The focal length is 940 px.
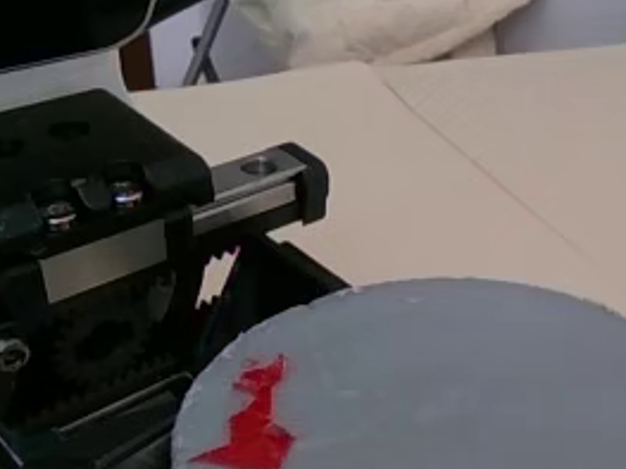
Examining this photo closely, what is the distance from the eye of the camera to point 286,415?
0.088 metres

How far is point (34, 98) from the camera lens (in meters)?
0.161

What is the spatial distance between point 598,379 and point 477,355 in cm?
1.2

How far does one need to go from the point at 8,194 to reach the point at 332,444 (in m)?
0.074

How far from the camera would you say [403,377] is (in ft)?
0.296

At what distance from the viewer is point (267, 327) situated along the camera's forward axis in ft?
0.336

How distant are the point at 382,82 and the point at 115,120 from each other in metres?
0.526

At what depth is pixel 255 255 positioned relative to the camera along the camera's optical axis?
16.8 cm

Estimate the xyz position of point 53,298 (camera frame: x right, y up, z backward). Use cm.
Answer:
(-3.6, -1.0, -14.1)

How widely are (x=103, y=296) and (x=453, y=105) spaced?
0.511 m

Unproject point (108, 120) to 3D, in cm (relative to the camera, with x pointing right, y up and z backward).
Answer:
(-3.2, 1.8, -16.1)

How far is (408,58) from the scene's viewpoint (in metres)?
1.021

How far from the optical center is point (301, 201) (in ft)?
0.575

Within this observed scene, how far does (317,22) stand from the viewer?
103.7cm

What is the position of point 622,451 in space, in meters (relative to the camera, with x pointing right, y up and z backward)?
(0.026, -0.018, -0.076)

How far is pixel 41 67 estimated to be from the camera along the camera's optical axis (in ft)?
0.520

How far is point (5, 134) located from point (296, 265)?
0.159ft
